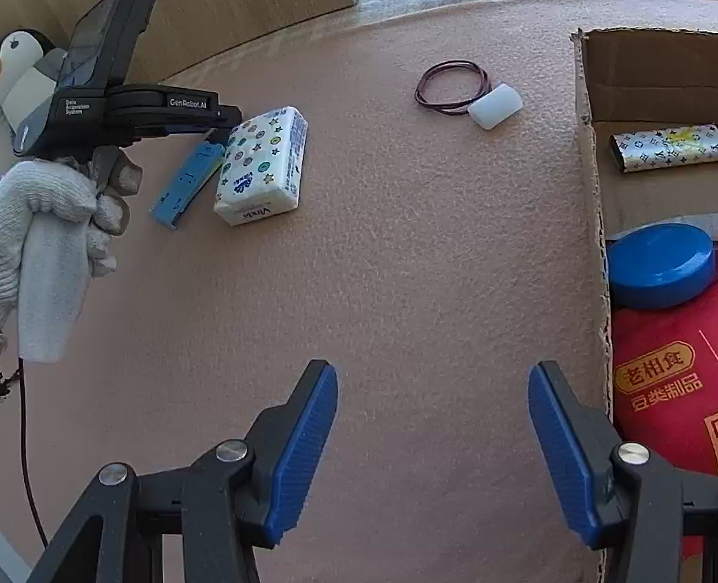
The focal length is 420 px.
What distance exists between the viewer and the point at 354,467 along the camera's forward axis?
18.9 centimetres

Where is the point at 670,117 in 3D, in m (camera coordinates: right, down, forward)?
(0.167, -0.094, 0.171)

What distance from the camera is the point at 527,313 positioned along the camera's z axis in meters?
0.182

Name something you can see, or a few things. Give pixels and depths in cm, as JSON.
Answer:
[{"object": "white case", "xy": [495, 105], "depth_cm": 22.0}, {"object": "patterned lighter", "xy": [677, 146], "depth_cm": 15.8}, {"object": "blue stand", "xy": [184, 186], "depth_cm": 31.0}, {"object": "cardboard box", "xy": [590, 167], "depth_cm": 13.3}, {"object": "blue-lidded jar", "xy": [659, 264], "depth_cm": 13.1}, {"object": "tissue pack", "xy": [263, 165], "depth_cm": 24.9}]

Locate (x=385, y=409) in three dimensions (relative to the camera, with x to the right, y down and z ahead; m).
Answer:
(0.011, 0.055, 0.193)

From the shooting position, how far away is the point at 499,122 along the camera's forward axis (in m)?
0.223

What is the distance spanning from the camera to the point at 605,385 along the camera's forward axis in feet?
0.344

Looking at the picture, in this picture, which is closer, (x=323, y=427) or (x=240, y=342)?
(x=323, y=427)

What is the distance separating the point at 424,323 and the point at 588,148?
4.31 inches

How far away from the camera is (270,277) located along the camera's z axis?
9.84 inches

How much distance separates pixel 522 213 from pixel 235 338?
17.5cm

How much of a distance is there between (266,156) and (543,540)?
0.833 ft

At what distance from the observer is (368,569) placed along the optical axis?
16.7cm

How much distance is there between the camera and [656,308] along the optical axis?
130 millimetres

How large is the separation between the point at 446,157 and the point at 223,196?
0.140 m

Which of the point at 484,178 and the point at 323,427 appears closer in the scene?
the point at 323,427

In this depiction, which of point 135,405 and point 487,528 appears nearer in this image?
point 487,528

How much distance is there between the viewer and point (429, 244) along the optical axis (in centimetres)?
21.5
